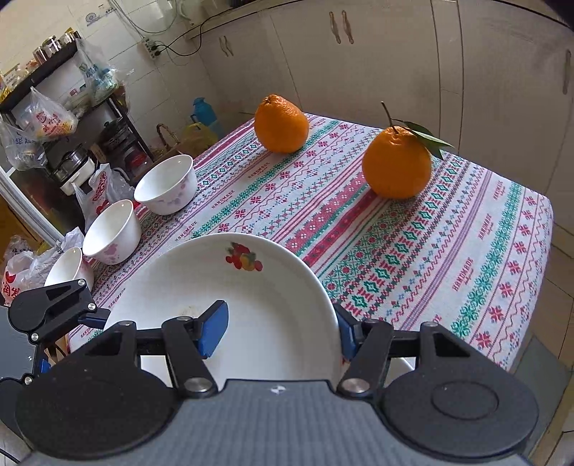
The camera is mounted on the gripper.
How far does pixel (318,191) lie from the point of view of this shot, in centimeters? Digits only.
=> 33
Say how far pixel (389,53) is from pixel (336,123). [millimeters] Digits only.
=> 619
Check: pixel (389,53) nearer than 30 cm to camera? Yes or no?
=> no
